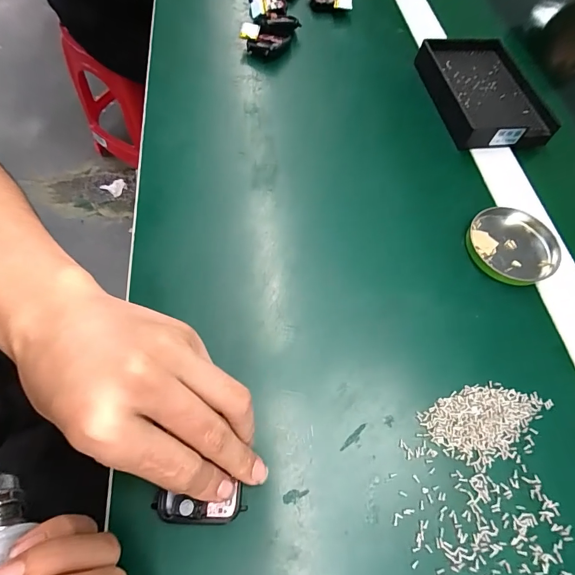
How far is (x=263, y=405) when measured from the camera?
0.735 ft

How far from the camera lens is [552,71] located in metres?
1.112

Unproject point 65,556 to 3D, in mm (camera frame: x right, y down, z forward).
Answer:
(-92, 111, 151)

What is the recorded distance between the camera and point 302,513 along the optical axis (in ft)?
0.664

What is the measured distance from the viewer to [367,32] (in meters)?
0.425

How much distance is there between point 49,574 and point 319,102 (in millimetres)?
388

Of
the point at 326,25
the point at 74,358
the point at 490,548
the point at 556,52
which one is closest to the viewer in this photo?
the point at 74,358

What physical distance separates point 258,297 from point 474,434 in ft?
0.523

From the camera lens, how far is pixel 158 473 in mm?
150

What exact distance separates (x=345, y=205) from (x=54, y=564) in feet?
0.929

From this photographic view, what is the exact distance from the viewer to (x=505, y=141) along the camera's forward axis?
0.334 m

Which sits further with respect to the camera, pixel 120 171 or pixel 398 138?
pixel 120 171

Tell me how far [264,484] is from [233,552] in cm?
3.4

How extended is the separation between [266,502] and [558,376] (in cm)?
20.3

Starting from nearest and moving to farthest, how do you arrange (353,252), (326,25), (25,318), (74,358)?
(74,358) < (25,318) < (353,252) < (326,25)

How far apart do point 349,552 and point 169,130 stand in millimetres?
345

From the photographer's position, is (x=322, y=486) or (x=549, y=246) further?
(x=549, y=246)

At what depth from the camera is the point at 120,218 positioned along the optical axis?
1.130 meters

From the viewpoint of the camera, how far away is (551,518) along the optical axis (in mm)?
207

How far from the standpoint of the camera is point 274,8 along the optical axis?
405 millimetres

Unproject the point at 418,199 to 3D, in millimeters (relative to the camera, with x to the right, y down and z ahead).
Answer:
(114, -77, 317)

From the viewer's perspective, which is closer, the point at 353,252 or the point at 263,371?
the point at 263,371

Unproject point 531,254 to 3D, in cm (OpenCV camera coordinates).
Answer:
(19.0, -2.6, 28.6)
